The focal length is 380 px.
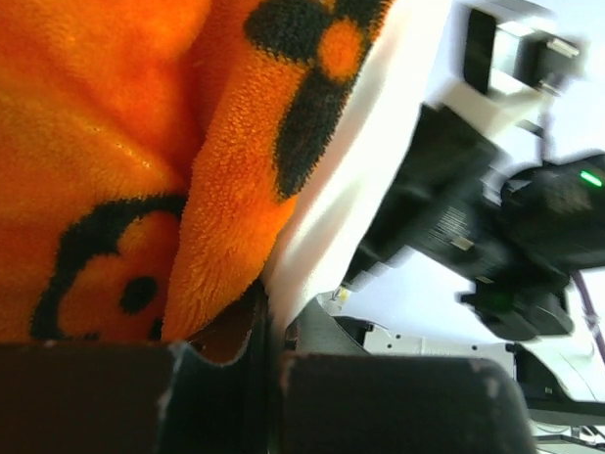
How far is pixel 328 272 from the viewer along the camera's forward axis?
116mm

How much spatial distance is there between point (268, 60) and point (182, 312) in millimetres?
68

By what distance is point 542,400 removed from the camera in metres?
0.455

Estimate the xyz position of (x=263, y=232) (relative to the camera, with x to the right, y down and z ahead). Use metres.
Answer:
(-0.011, 0.001, 0.105)

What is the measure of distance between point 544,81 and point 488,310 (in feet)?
0.534

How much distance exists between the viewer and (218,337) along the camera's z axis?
0.267 ft

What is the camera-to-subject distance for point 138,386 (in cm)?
3.1

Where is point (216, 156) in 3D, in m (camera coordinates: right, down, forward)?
(-0.022, -0.018, 0.099)

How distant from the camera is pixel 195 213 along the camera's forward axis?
0.101m

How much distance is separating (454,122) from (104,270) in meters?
0.176

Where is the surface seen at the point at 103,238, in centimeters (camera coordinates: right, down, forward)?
(-6.5, 0.4, 12.4)

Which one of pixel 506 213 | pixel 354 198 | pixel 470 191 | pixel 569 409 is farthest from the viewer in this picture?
pixel 569 409

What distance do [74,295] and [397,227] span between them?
148 millimetres

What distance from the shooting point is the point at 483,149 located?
0.176m

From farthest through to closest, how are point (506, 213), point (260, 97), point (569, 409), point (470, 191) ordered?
point (569, 409) > point (506, 213) > point (470, 191) > point (260, 97)

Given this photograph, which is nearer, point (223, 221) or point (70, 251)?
point (223, 221)

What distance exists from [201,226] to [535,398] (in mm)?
520

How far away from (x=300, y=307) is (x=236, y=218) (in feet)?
0.095

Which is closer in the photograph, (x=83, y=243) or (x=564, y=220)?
(x=83, y=243)

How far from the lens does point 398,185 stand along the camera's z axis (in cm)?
18.9

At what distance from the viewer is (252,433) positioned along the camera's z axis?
66 mm

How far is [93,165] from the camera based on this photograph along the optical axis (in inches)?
4.63

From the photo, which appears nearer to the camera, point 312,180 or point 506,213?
point 312,180
